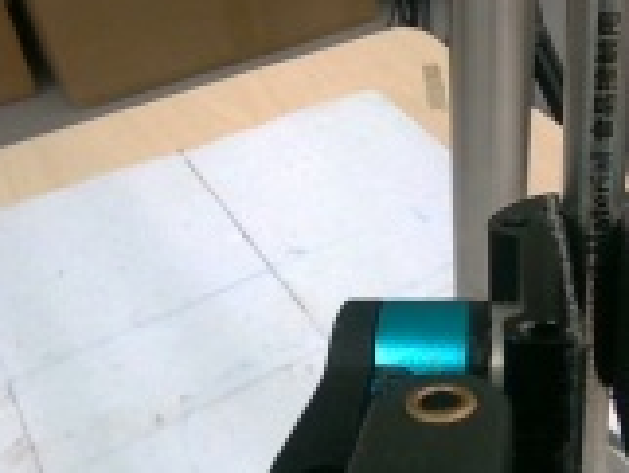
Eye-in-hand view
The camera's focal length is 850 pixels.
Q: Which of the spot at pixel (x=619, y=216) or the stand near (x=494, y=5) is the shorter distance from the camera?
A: spot at pixel (x=619, y=216)
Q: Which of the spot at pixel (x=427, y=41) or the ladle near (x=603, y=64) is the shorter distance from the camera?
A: ladle near (x=603, y=64)
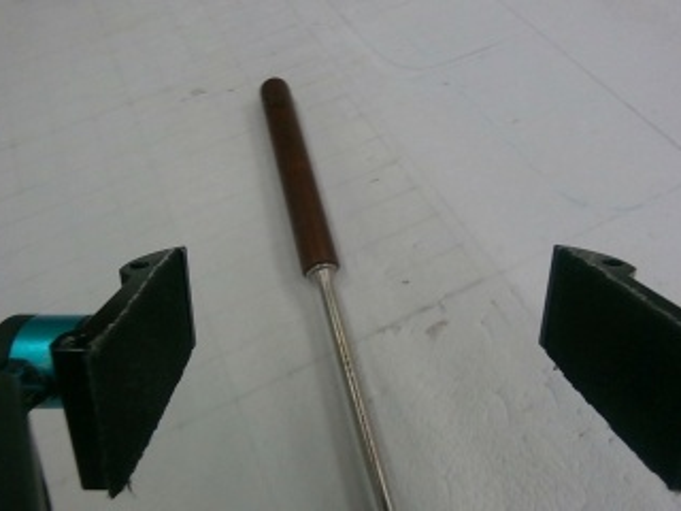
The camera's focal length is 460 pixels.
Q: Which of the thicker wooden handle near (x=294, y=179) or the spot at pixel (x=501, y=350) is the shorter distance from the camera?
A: spot at pixel (x=501, y=350)
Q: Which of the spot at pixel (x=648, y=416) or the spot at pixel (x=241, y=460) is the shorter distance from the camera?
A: spot at pixel (x=648, y=416)
